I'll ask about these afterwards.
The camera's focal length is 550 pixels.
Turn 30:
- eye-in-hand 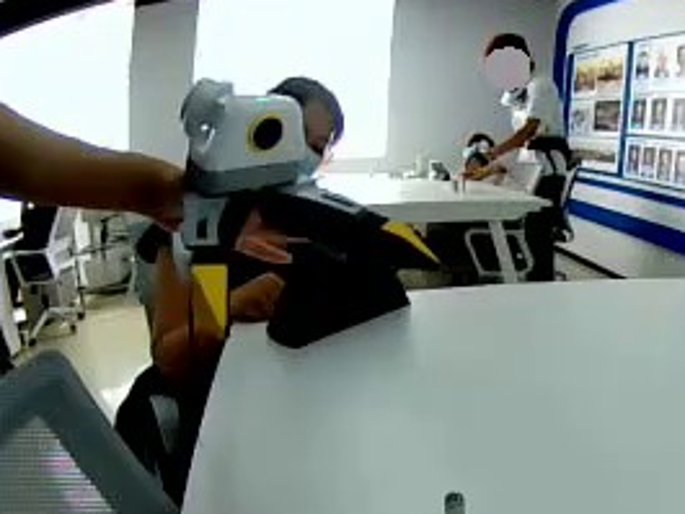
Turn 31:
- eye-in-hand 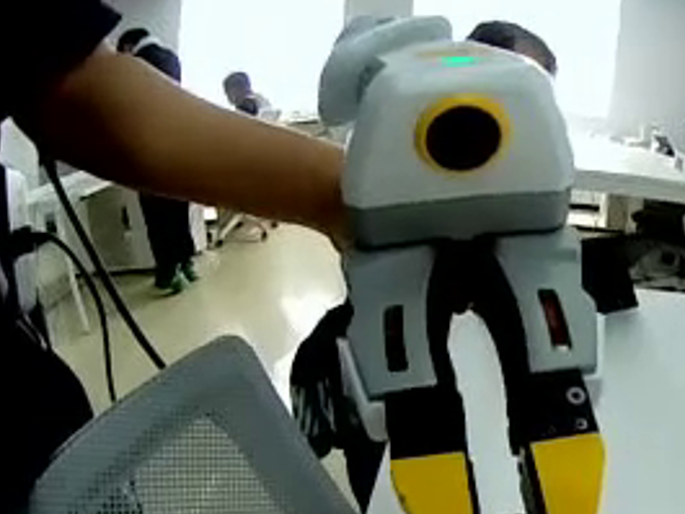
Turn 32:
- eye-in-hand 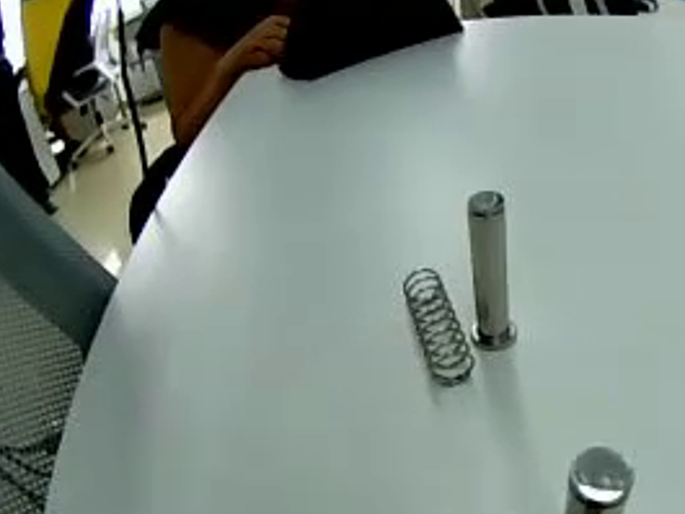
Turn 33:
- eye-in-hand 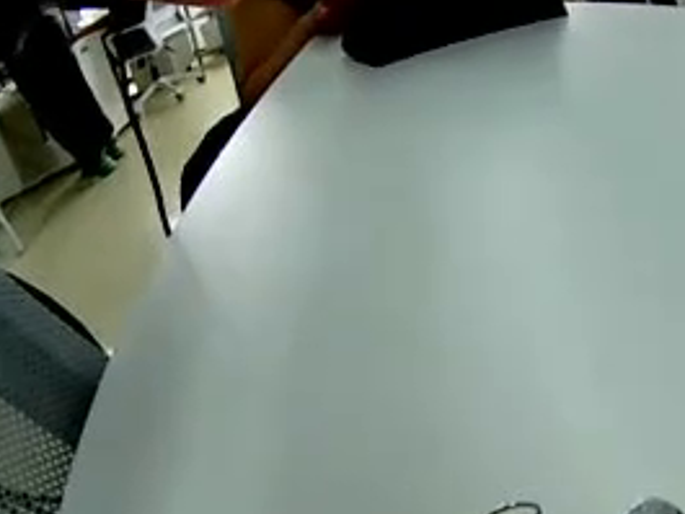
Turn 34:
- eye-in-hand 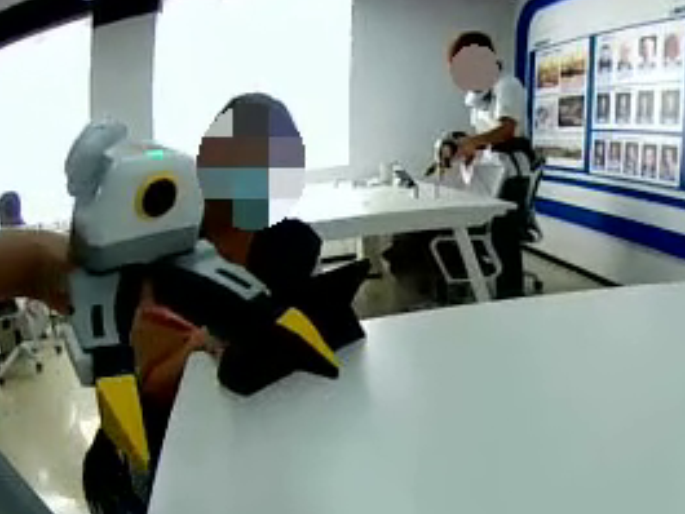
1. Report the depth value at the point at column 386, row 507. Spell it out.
forty-one centimetres
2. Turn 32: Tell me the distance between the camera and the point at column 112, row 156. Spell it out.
three hundred fifty centimetres
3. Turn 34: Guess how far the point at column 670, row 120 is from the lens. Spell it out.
two hundred sixty-nine centimetres
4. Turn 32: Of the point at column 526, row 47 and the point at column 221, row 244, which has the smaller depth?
the point at column 221, row 244
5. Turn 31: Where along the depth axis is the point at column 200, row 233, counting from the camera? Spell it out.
three hundred eighty-six centimetres
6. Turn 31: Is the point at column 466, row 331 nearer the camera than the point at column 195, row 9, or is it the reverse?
the point at column 466, row 331
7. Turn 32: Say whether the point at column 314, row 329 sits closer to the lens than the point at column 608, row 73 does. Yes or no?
yes
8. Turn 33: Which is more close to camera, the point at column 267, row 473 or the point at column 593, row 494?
the point at column 593, row 494
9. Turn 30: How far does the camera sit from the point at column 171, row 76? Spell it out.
four hundred forty-one centimetres
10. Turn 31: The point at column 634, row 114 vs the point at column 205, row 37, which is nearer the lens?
the point at column 634, row 114
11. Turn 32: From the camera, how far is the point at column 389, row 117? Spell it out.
forty-one centimetres
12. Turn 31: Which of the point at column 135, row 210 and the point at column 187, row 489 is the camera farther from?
the point at column 135, row 210
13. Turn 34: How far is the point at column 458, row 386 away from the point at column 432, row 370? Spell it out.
six centimetres
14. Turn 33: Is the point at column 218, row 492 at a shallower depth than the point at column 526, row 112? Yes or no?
yes
